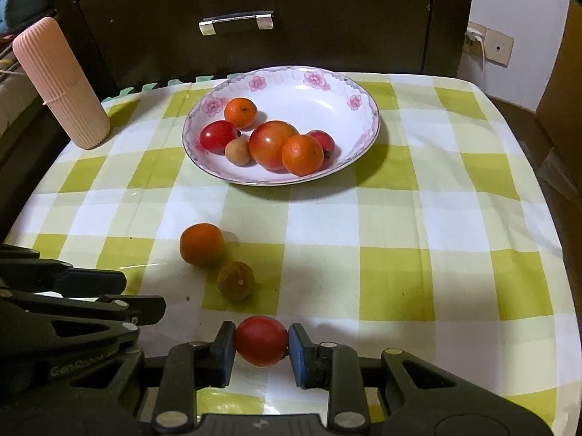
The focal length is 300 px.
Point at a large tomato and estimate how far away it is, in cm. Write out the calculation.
Pixel: (260, 337)
Opposite edges: (261, 315), (261, 366)
Size in pixels = 366 − 315 = 51 px
Physical size ≈ 2.5 cm
Distance = focal length × physical size ÷ size in pixels = 300 × 2.5 ÷ 51 = 14.7 cm
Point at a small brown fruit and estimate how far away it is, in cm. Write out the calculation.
Pixel: (236, 281)
Opposite edges: (236, 261), (236, 300)
Size in pixels = 300 − 261 = 39 px
Physical size ≈ 2.7 cm
Distance = focal length × physical size ÷ size in pixels = 300 × 2.7 ÷ 39 = 20.8 cm
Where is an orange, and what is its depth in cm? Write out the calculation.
Pixel: (202, 240)
Opposite edges: (201, 223), (201, 265)
Size in pixels = 265 − 223 = 42 px
Physical size ≈ 3.1 cm
Distance = focal length × physical size ÷ size in pixels = 300 × 3.1 ÷ 42 = 22.1 cm
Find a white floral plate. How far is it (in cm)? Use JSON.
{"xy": [308, 98], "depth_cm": 29.5}
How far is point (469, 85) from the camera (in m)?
0.271
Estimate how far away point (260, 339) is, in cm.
13.9
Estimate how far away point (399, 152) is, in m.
0.254
